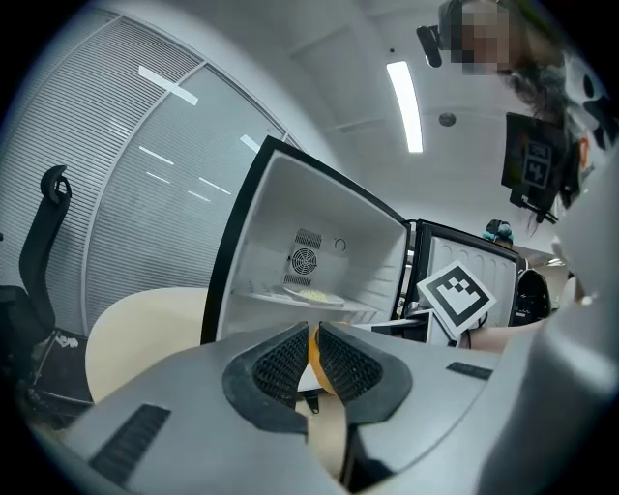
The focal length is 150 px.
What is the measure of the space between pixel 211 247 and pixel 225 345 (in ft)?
3.871

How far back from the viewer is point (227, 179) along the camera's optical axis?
39.79 inches

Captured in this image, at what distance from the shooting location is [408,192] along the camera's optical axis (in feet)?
8.053

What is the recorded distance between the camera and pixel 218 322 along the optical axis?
0.168 meters

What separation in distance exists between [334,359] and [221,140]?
1427 millimetres

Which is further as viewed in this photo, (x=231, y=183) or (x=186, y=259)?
(x=231, y=183)

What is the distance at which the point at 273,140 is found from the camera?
0.669 ft

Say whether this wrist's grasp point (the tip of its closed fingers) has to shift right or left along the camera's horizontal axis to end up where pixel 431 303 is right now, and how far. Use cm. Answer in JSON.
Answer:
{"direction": "right", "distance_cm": 10.6}

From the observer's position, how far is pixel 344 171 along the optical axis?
2.473 metres

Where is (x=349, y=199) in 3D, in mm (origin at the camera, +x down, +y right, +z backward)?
(-102, 81, -291)

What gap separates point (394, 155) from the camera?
228.5cm

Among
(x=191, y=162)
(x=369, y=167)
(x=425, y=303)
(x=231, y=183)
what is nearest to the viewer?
(x=425, y=303)

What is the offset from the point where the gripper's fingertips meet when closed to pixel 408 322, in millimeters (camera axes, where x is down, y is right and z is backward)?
(17, 85, -5)

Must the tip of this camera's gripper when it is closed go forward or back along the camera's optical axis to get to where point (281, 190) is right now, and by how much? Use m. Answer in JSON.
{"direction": "forward", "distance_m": 0.193}

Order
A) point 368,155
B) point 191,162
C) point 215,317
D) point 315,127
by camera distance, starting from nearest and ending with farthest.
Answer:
point 215,317, point 191,162, point 315,127, point 368,155

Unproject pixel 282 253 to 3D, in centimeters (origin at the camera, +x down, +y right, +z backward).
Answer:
(1.6, -8.2, -41.8)

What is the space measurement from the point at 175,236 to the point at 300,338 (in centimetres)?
116.0

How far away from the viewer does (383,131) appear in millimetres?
1869

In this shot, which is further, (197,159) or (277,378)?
(197,159)

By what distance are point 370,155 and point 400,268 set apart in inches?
119.87

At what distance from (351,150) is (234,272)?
126.17 inches

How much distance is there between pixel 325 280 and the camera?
478 millimetres

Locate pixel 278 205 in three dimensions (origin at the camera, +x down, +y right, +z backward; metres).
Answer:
(-0.113, -0.087, -0.371)

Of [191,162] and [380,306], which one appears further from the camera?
[191,162]

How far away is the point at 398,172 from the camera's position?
262.8cm

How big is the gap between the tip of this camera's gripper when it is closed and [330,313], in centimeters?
39.4

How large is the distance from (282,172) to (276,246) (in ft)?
0.709
